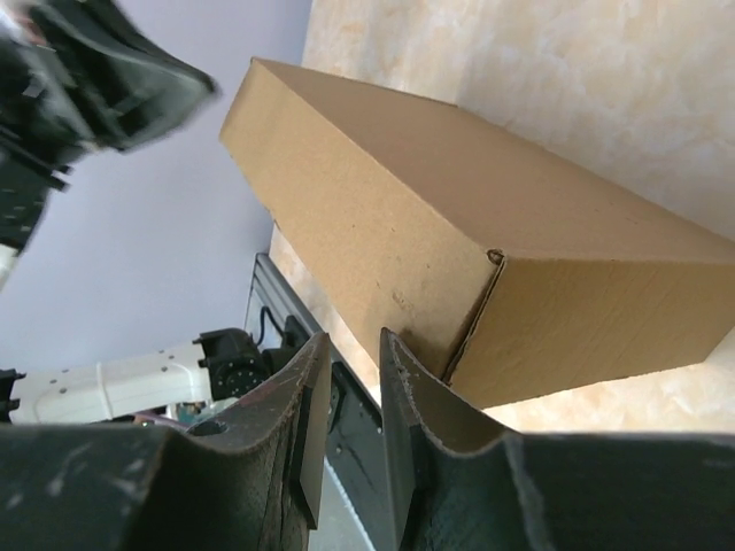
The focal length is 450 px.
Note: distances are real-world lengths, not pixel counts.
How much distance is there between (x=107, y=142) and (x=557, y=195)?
0.978 feet

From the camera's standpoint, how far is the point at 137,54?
289 mm

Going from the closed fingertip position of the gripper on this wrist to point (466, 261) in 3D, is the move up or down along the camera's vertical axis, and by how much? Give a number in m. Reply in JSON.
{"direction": "up", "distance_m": 0.025}

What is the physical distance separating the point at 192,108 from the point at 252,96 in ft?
0.17

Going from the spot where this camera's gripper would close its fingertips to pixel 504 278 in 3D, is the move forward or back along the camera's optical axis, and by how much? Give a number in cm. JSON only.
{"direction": "back", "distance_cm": 3.3}

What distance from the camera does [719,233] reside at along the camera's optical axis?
0.733 feet

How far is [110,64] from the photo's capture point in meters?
0.29

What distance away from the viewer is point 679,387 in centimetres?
23.8

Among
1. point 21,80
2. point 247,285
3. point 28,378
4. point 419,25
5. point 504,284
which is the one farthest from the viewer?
point 247,285

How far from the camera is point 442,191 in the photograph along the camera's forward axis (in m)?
0.15

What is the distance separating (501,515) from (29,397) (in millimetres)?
563

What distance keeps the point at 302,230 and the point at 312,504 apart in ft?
0.42

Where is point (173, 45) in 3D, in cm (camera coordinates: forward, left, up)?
(65.7, 28.5, 34.5)

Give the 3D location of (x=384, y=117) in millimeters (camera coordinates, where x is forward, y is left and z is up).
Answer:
(231, -9, 83)

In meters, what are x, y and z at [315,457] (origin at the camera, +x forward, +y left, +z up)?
(0.107, 0.012, -0.042)

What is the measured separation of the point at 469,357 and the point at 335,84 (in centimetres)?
21.0

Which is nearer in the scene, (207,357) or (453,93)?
(453,93)

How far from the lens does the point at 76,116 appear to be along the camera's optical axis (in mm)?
302

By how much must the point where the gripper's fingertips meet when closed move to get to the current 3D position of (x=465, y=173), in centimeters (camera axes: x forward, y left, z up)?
(3.0, -4.3, 6.2)

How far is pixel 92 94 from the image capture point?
302 millimetres

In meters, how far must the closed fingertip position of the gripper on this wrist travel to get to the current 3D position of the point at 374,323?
0.01

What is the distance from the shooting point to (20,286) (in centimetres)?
70.4

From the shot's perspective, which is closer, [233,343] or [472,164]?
[472,164]

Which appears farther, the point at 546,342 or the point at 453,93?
the point at 453,93

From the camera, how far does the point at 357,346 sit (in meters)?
0.53

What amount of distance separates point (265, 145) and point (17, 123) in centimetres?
23.0

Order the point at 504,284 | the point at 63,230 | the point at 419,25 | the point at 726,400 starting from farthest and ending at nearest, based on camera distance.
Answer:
the point at 63,230, the point at 419,25, the point at 726,400, the point at 504,284
